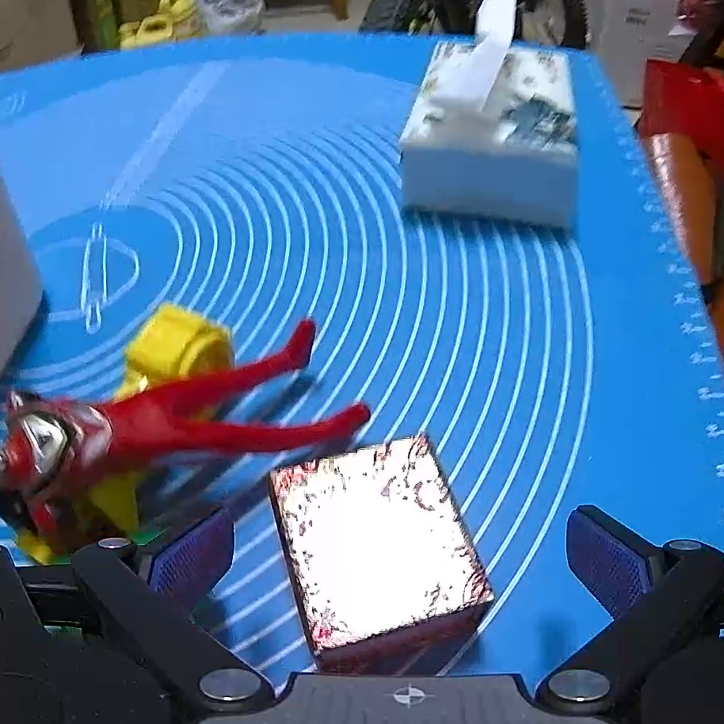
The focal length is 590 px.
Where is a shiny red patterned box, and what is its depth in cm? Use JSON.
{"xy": [376, 558], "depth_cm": 16.0}
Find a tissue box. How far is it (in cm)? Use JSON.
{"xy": [492, 127], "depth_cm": 26.8}
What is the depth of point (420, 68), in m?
0.425
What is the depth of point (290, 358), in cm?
22.5
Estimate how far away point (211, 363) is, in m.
0.212
